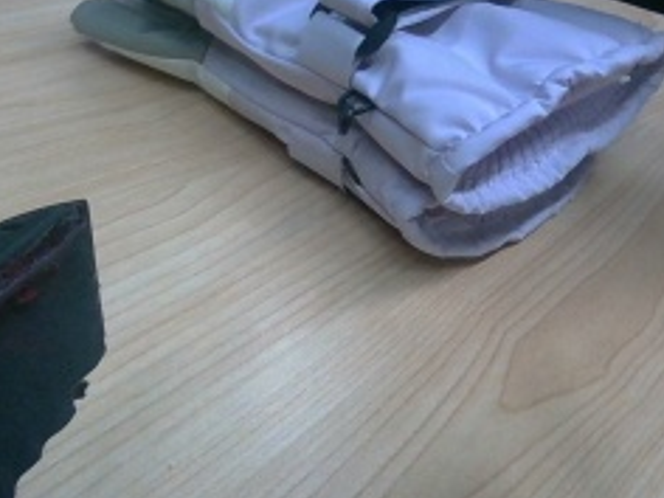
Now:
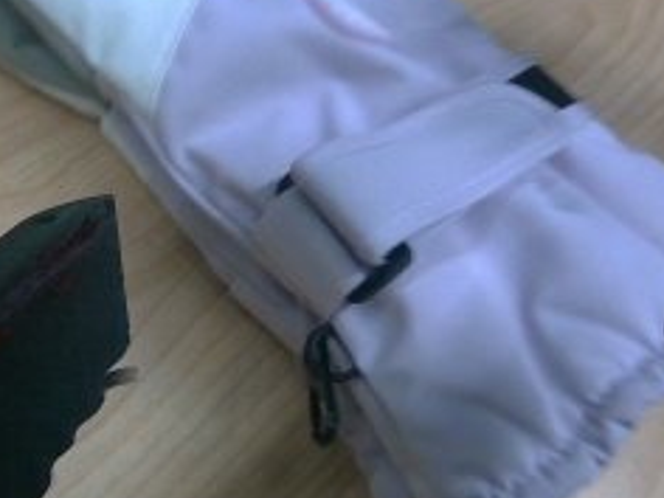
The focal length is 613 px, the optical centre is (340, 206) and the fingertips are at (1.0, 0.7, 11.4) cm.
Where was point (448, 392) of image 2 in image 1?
[432, 82]
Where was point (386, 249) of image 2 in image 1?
[373, 3]
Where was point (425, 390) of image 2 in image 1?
[415, 84]
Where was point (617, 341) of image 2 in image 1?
[553, 61]
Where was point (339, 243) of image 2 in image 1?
[348, 24]
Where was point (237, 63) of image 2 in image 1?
out of view
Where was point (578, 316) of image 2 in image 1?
[525, 57]
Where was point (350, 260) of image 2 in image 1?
[356, 29]
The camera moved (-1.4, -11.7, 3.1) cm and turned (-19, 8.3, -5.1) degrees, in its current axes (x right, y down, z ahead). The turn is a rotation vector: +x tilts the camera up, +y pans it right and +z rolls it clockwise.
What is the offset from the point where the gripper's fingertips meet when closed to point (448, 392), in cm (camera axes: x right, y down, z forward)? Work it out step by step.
Same point in image 1: (432, 82)
Lens distortion: small
Corrected for the turn = (432, 82) rotated by (19, -8.3, 5.1) degrees = (370, -144)
Disparity in y = -144 − 392 = -536 px
Pixels from centre = -144 − 206 = -350 px
Depth = (focal length × move down − pixels from centre × move ahead) ÷ disparity = (613 × (-11.7) − (-350) × 3.1) ÷ (-536) = (-7172.1 − (-1085)) ÷ (-536) = -6087.1 ÷ (-536) = 11.4 cm
Right of the camera = (x − centre x) × depth ÷ focal length = (448 − 340) × 11.4 ÷ 613 = 2.0 cm
Down from the camera = (y − centre y) × depth ÷ focal length = (392 − 206) × 11.4 ÷ 613 = 3.5 cm
Offset = (right, down, depth) − fingertips = (2.0, 3.5, 11.4) − (1.0, 0.7, 11.4) = (1.0, 2.8, 0.0) cm
If I closed now, would that point be between the fingertips? no
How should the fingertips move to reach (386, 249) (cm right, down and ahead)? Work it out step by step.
Same point in image 1: (373, 3)
Lens distortion: small
Corrected for the turn = (373, 3) rotated by (19, -8.3, 5.1) degrees = (313, -261)
Disparity in y = -261 − 249 = -510 px
Pixels from centre = -261 − 206 = -467 px
Depth = (focal length × move down − pixels from centre × move ahead) ÷ disparity = (613 × (-11.7) − (-467) × 3.1) ÷ (-510) = (-7172.1 − (-1447.7)) ÷ (-510) = -5724.4 ÷ (-510) = 11.2 cm
Right of the camera = (x − centre x) × depth ÷ focal length = (386 − 340) × 11.2 ÷ 613 = 0.8 cm
Down from the camera = (y − centre y) × depth ÷ focal length = (249 − 206) × 11.2 ÷ 613 = 0.8 cm
Offset = (right, down, depth) − fingertips = (0.8, 0.8, 11.2) − (1.0, 0.7, 11.4) = (-0.2, 0.1, -0.2) cm
If I closed now, would that point be between the fingertips? yes
